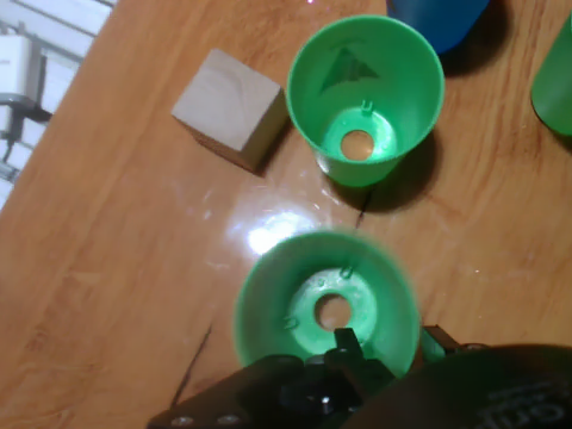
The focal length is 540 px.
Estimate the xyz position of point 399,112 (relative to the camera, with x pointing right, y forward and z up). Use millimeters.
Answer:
(70, 331, 63)

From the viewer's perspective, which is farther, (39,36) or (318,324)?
(39,36)

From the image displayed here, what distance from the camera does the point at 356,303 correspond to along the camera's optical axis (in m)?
0.329

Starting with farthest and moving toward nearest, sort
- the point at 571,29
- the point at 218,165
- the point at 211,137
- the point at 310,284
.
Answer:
the point at 218,165 → the point at 310,284 → the point at 211,137 → the point at 571,29

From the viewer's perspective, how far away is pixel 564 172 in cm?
33.5

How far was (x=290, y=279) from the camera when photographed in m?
0.316

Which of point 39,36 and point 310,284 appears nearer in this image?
point 310,284

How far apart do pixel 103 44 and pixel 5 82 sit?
0.226 feet

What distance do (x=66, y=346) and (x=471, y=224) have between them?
271 mm

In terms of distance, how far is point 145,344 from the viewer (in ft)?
1.139

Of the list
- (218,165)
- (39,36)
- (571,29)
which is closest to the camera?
(571,29)

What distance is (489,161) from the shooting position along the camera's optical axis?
13.42 inches

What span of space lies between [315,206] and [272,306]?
77 mm

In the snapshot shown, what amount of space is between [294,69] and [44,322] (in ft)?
0.766

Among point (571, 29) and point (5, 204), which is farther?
point (5, 204)

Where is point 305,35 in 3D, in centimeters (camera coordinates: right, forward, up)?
(1.3, 36.9, 12.2)

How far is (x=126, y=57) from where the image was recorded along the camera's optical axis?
38.1 centimetres

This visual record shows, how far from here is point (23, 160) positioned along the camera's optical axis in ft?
1.245

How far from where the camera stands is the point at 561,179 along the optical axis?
13.15 inches

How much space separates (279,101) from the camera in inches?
12.65

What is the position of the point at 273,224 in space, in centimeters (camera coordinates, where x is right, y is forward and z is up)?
(-0.8, 35.0, -0.7)

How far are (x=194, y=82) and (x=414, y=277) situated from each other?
0.582 ft

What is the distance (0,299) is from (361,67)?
27.7 cm
